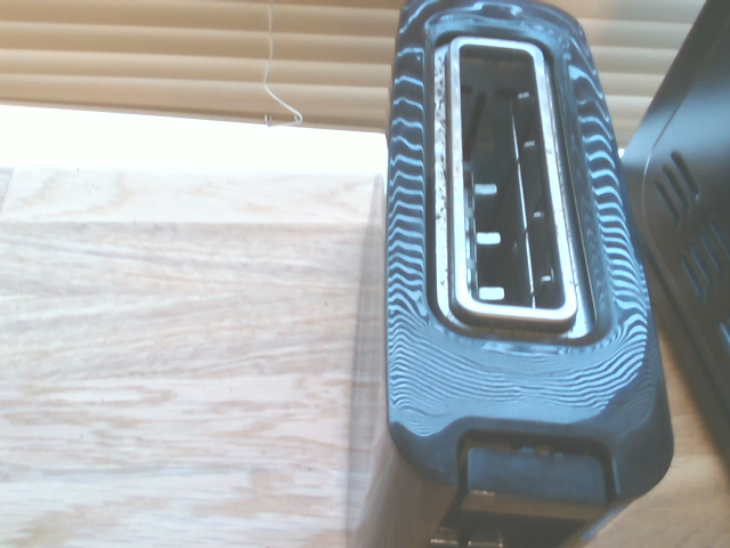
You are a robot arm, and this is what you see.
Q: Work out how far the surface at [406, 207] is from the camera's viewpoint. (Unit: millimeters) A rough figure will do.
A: 226 mm.
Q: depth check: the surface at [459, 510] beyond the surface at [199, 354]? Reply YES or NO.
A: NO.
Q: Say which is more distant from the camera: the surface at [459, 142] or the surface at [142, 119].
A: The surface at [142, 119].
